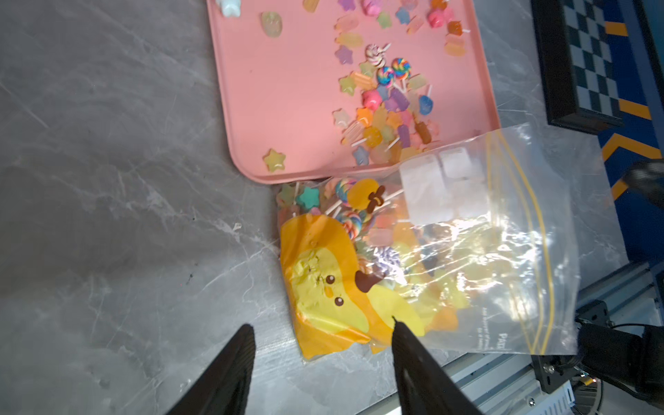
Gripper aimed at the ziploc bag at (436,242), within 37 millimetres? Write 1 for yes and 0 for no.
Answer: 0
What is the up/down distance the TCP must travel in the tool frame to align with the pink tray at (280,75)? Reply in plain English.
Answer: The gripper's vertical error to the pink tray at (280,75), expressed in its own frame, is 90 millimetres up.
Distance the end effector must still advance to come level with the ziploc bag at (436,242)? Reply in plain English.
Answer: The ziploc bag at (436,242) lies ahead of the gripper tips, along the gripper axis, by 79 millimetres.
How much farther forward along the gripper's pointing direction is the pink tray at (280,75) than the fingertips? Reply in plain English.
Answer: The approach depth from the fingertips to the pink tray at (280,75) is about 214 millimetres.
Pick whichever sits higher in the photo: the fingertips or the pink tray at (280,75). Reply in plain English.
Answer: The pink tray at (280,75) is higher in the photo.
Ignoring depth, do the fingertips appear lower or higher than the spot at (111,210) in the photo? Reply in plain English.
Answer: The fingertips are lower in the photo.
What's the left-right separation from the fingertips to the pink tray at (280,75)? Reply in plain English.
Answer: The lateral move that lines the hand up with the pink tray at (280,75) is 47 millimetres to the left.
